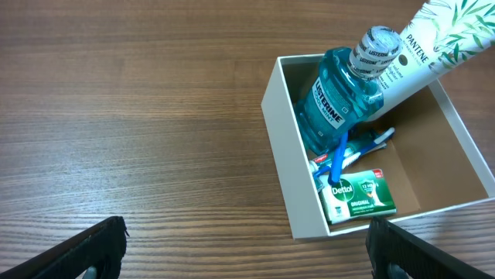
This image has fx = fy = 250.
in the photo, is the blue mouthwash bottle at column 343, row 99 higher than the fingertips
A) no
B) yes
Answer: B
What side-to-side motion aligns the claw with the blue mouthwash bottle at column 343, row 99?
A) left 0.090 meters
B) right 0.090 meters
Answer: B
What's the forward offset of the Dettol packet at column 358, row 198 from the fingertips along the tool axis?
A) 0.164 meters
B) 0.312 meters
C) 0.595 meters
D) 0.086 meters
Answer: A
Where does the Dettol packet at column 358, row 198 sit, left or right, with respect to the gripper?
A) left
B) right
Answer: B
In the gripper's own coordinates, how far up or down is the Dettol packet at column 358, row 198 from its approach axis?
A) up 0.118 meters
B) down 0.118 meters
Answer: B
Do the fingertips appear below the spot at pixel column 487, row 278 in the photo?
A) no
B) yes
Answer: A
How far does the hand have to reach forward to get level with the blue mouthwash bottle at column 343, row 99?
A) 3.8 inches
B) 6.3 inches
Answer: B
